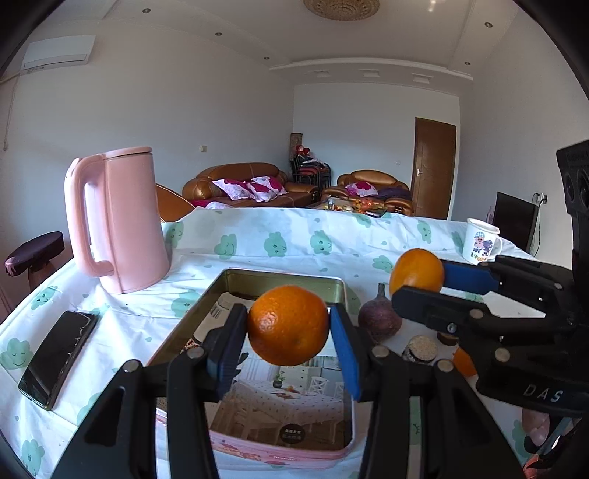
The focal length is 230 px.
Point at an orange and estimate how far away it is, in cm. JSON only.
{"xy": [287, 320], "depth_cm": 10.5}
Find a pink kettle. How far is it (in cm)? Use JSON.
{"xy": [111, 202], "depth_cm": 23.4}
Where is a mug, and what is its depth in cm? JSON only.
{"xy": [481, 237], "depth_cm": 38.0}
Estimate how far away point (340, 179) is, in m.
4.04
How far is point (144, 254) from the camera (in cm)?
29.6
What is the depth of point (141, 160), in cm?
25.8
